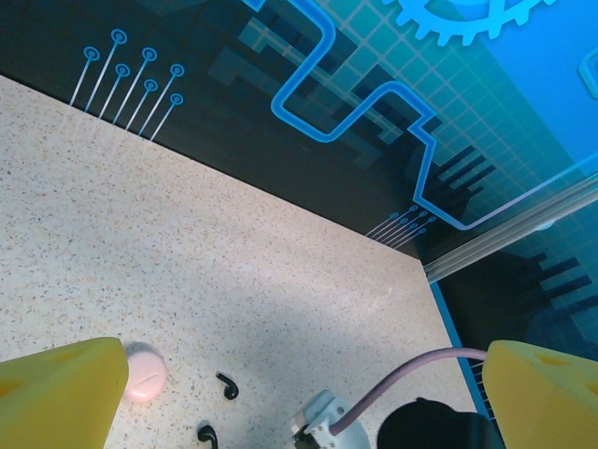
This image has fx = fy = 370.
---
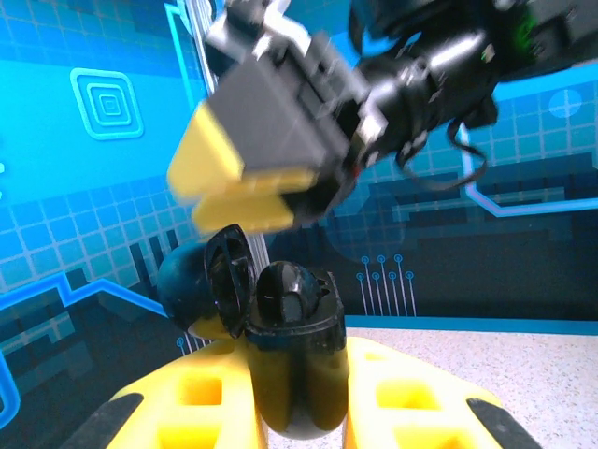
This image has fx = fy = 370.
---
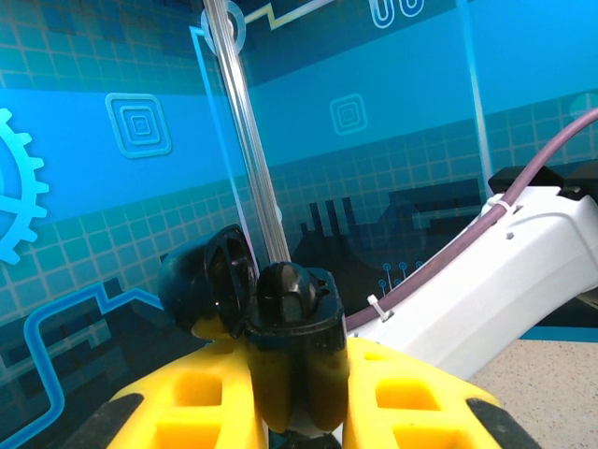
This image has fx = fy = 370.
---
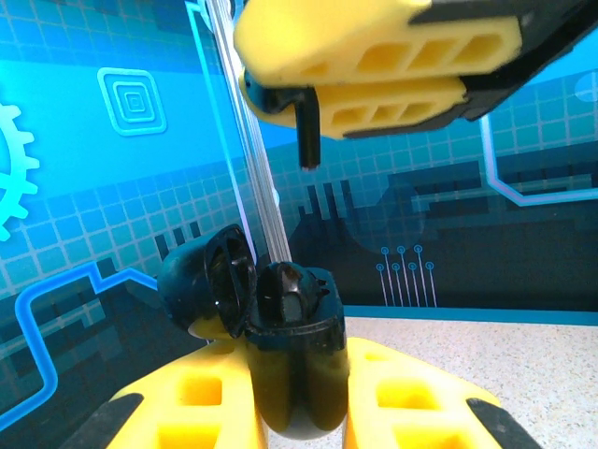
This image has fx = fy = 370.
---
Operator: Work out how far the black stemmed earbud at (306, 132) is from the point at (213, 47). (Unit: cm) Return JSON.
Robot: {"result_cm": 84}
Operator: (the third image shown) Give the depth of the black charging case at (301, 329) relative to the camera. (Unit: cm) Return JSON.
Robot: {"result_cm": 7}
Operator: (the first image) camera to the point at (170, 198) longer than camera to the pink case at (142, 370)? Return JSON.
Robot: {"result": true}
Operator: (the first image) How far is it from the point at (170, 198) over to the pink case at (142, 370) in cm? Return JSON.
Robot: {"result_cm": 24}
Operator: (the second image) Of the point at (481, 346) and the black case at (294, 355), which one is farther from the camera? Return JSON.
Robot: {"result": "point at (481, 346)"}
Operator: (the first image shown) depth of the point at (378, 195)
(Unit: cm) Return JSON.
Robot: {"result_cm": 73}
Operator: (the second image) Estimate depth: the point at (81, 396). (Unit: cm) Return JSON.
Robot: {"result_cm": 53}
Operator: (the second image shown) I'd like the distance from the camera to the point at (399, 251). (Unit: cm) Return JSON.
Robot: {"result_cm": 77}
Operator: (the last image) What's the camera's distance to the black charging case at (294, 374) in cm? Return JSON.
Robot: {"result_cm": 6}
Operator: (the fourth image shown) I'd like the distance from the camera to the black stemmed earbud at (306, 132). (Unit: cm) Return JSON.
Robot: {"result_cm": 10}
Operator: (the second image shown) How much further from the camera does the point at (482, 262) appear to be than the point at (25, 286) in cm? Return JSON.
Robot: {"result_cm": 22}
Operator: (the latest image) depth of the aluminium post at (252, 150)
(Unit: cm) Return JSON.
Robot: {"result_cm": 87}
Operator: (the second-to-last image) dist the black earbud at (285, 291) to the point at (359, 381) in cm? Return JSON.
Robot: {"result_cm": 2}
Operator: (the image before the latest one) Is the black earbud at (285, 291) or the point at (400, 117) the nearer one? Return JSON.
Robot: {"result": "black earbud at (285, 291)"}
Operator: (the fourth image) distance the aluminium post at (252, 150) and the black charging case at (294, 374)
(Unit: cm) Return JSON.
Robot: {"result_cm": 84}
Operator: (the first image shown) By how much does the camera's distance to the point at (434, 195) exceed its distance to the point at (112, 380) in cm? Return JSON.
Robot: {"result_cm": 67}
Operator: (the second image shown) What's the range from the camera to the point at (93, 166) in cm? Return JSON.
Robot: {"result_cm": 58}
